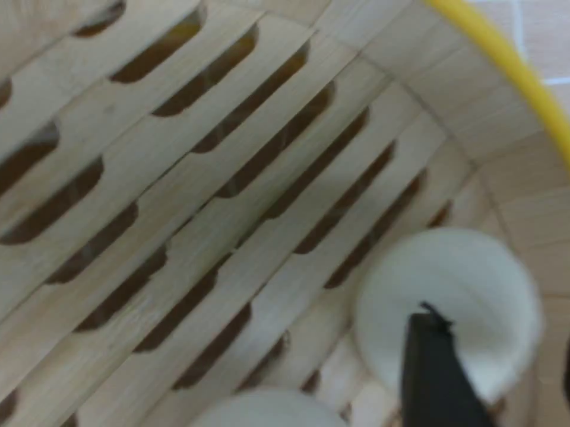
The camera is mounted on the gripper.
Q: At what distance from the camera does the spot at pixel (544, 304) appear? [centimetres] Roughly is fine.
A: around 17 centimetres
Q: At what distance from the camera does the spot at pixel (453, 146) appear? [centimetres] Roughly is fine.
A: around 19 centimetres
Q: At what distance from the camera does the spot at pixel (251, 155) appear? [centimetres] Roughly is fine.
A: around 16 centimetres
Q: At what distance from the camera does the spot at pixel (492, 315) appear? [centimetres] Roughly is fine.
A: around 14 centimetres
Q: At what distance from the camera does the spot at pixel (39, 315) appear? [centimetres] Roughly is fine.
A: around 14 centimetres
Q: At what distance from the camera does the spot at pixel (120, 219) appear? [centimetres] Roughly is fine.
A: around 15 centimetres
